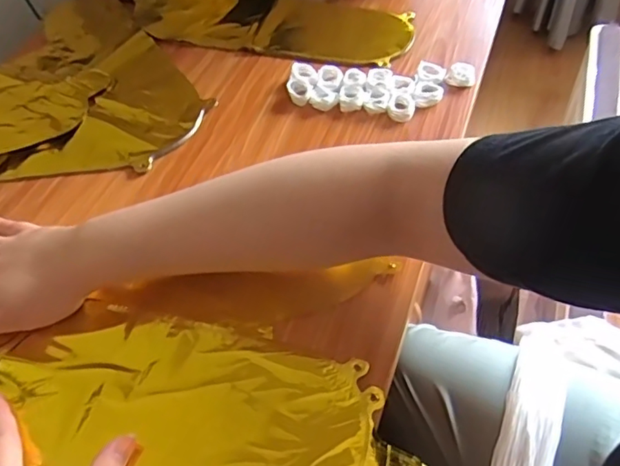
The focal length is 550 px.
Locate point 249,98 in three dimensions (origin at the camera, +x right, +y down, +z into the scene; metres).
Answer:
(-0.065, -0.142, 0.581)

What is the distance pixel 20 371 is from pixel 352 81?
405mm

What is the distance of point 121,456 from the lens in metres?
0.348

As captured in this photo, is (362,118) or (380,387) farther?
(362,118)

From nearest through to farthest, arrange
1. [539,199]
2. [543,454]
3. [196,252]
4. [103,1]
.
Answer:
[539,199]
[196,252]
[543,454]
[103,1]

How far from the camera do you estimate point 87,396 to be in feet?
1.264

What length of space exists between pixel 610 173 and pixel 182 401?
0.982 ft

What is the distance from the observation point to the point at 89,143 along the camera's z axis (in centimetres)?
55.4

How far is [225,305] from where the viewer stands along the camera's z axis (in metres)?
0.437

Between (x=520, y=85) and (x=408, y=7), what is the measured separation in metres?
1.067

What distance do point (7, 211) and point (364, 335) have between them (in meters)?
0.354

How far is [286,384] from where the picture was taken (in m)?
0.382

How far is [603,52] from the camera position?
1.150 m

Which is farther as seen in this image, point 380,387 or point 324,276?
point 324,276

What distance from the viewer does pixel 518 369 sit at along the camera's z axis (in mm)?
600

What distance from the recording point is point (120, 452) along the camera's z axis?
1.145 ft

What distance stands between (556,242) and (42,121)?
50.9 centimetres

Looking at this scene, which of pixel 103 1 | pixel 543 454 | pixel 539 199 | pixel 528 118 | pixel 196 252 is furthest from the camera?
pixel 528 118

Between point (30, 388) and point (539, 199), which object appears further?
point (30, 388)

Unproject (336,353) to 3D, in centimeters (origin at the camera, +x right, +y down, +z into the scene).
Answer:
(1.9, 8.7, 39.6)

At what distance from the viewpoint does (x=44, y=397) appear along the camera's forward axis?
387 mm

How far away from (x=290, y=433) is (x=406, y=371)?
300 millimetres

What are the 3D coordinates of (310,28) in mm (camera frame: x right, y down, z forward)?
(0, -245, 659)
